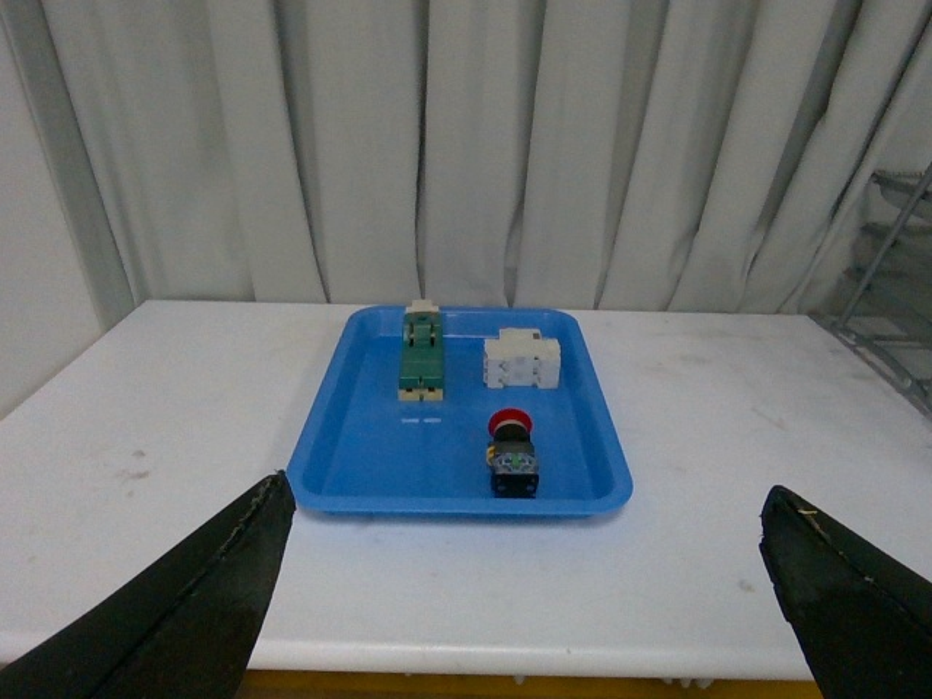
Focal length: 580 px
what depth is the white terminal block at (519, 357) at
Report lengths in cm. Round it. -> 58
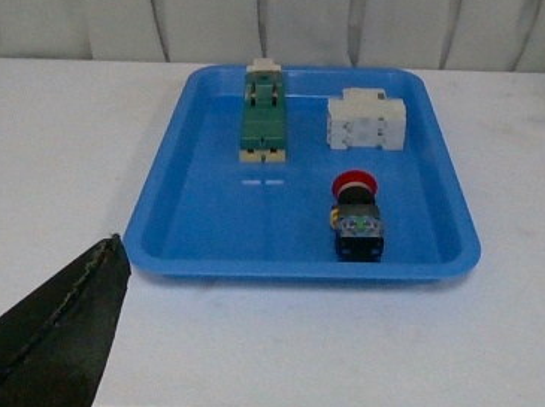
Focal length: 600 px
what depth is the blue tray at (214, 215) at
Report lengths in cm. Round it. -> 51
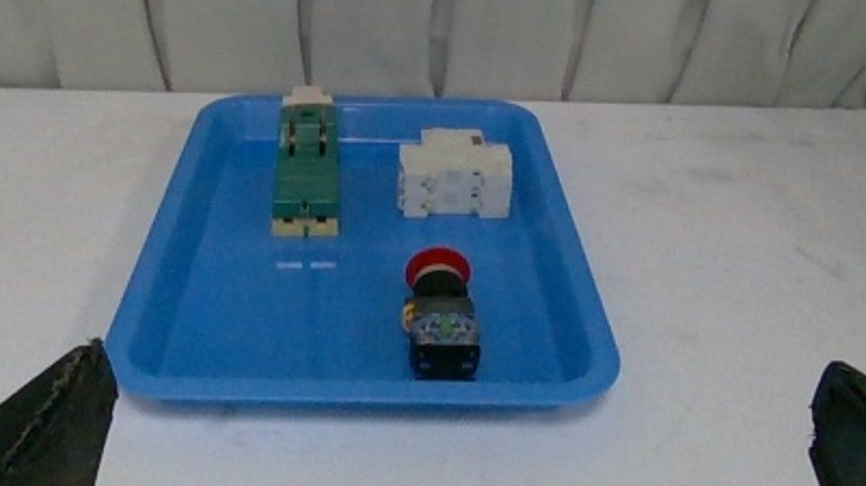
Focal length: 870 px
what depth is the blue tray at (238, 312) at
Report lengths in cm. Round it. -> 51
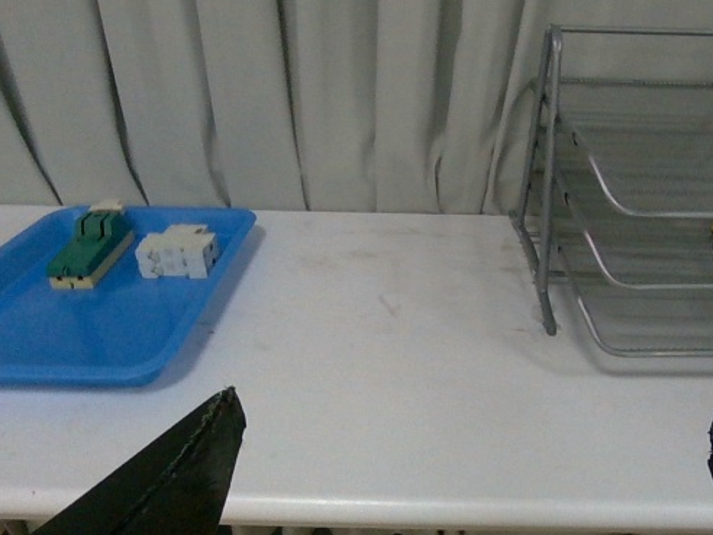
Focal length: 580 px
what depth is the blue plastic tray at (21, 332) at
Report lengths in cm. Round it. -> 55
